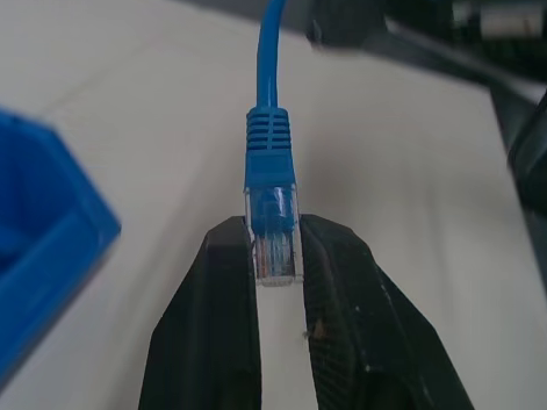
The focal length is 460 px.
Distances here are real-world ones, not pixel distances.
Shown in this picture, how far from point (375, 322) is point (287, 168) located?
46mm

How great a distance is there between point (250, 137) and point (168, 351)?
2.36 inches

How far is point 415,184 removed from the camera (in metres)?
0.434

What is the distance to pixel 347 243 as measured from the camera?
0.082 m

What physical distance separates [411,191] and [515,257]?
9.7 centimetres

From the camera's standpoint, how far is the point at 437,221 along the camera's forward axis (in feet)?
1.297

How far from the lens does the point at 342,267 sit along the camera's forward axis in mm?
74

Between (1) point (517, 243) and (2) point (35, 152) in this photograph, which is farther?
(1) point (517, 243)

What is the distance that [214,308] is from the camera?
0.065 m

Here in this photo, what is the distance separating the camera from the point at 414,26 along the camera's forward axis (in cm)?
15.9

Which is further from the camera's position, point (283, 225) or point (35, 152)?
point (35, 152)

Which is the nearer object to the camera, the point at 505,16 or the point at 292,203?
the point at 292,203

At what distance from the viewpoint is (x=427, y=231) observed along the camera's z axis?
1.249ft

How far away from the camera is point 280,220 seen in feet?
0.312

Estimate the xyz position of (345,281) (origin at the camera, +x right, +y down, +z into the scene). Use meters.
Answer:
(0.011, 0.011, 0.070)

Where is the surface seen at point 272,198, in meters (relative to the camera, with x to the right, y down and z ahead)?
(0.000, -0.002, 0.098)

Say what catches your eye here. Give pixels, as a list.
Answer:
- blue cable [271,130]
